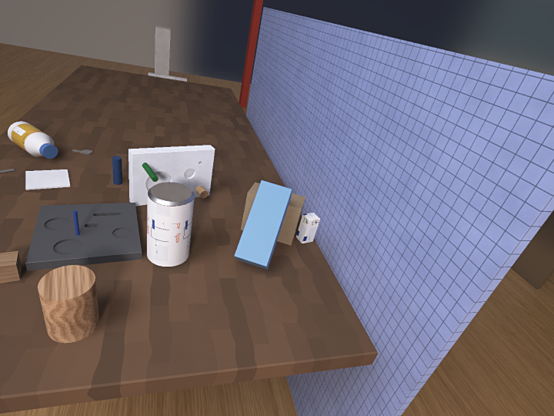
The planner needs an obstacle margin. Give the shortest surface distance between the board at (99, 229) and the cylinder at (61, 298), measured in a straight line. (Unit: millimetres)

80 millimetres.

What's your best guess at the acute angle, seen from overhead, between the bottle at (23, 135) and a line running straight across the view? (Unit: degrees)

33°.

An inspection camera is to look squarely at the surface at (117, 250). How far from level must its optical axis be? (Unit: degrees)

88°.

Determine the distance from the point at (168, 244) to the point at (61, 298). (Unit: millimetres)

163 millimetres.

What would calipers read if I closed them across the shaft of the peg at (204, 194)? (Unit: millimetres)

18 millimetres.

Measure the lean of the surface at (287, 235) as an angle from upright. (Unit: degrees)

0°.

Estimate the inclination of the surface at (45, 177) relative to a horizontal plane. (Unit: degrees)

0°.

